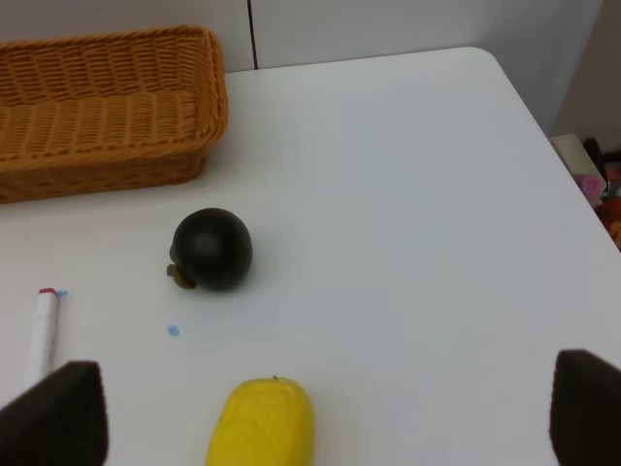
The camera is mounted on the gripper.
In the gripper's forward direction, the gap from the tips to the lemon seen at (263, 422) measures 16.8 cm.
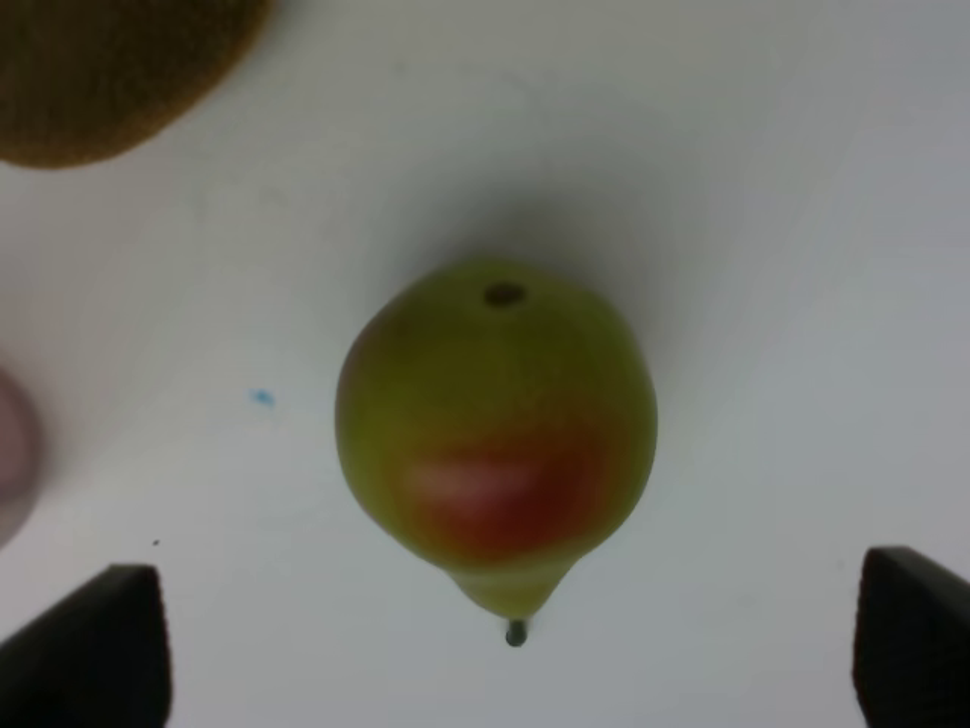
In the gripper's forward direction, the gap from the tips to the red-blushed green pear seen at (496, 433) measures 5.2 cm.
